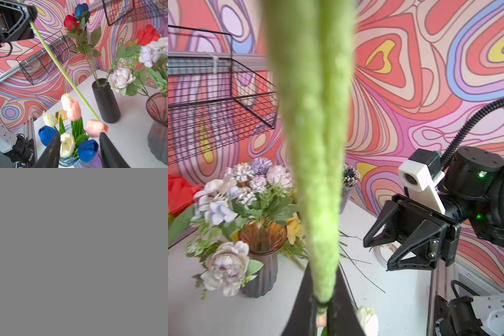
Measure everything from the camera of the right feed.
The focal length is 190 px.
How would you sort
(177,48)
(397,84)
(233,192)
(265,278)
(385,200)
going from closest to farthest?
(233,192) → (177,48) → (265,278) → (397,84) → (385,200)

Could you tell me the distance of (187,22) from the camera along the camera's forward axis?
32.9 centimetres

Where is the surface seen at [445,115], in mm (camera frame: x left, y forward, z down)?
(-343, 627, -156)

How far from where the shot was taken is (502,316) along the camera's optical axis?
1.529 feet

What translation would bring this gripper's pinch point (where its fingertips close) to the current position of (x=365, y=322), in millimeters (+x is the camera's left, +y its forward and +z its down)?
(-44, 138, 126)

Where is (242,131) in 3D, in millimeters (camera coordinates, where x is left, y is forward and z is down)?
(307, 589, -112)

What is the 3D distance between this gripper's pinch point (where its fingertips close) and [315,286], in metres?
0.03

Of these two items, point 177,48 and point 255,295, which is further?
point 255,295

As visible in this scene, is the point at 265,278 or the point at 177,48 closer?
the point at 177,48

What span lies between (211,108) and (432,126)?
669 millimetres

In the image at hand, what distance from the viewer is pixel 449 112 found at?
619 millimetres

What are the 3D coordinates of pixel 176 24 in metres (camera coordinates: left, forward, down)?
(0.295, 0.317, -0.248)

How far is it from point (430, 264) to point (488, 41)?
56.0 centimetres

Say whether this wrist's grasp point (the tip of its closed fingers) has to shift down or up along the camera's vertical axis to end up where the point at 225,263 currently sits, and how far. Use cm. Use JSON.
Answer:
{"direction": "down", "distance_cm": 7.2}

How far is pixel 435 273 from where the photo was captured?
722 millimetres

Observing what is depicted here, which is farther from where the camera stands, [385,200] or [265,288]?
[385,200]

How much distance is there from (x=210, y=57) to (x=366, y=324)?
0.50 m

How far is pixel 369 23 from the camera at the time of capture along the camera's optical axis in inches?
24.38

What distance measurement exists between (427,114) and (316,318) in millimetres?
690

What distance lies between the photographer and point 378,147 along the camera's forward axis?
77.2cm

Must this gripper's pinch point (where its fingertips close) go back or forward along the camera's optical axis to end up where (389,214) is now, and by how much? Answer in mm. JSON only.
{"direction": "forward", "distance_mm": 206}

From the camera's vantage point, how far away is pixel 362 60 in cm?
67.0

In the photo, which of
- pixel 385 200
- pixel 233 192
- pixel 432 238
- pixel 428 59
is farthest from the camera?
pixel 385 200

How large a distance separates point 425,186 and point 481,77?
48.2 centimetres

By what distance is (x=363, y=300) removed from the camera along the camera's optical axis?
566 millimetres

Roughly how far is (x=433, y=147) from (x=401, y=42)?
33.9cm

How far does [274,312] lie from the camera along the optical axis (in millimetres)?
468
